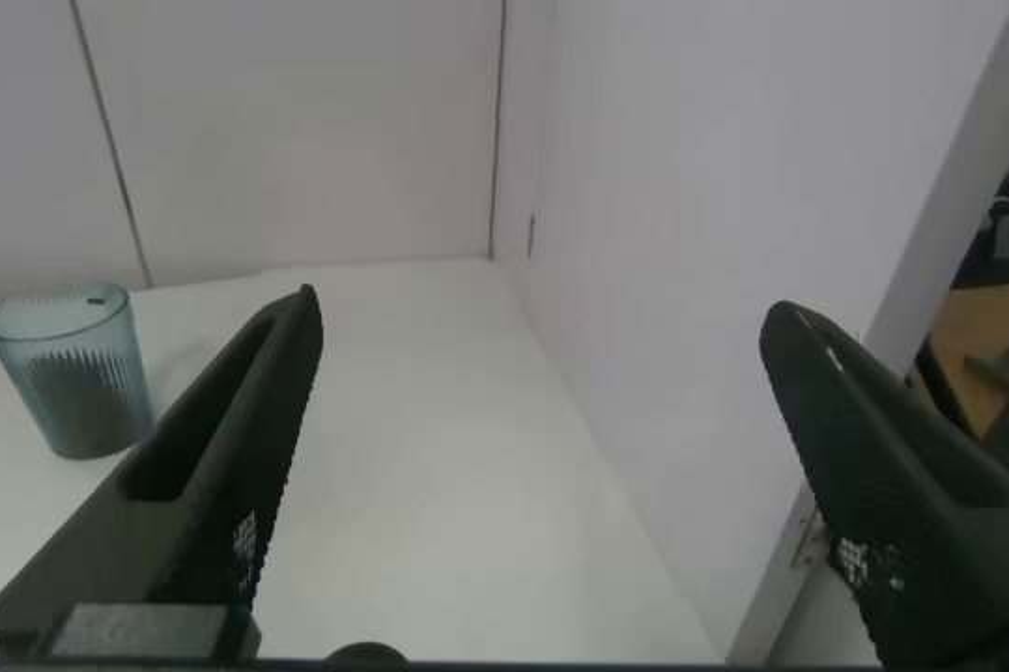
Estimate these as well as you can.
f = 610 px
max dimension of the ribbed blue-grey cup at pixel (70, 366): 12.7 centimeters
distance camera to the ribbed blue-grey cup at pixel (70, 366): 41.0 centimeters
